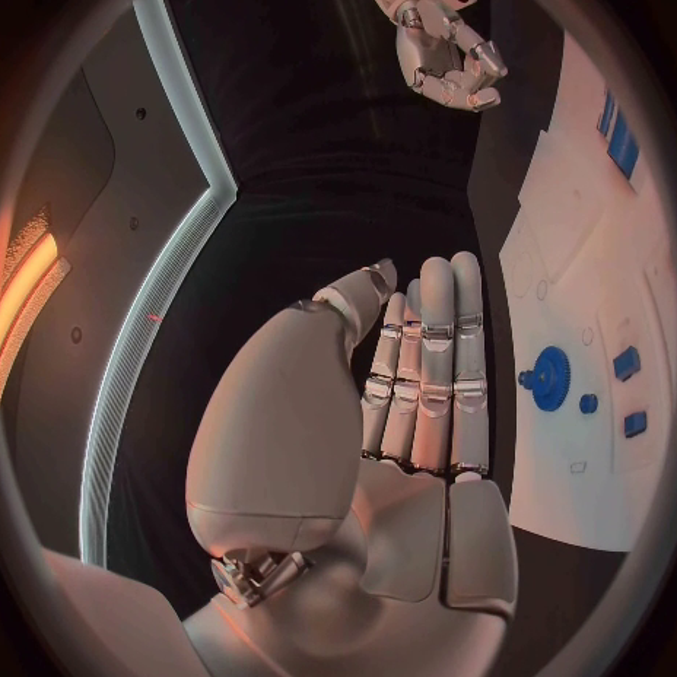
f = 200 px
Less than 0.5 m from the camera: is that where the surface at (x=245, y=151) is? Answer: No
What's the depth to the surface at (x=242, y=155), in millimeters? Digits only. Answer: 1221
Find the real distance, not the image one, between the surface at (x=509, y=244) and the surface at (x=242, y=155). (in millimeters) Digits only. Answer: 1780
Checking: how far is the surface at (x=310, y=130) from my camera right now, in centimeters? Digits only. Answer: 99.4
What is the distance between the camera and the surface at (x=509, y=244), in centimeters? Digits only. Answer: 26.2
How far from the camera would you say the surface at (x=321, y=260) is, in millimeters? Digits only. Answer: 910
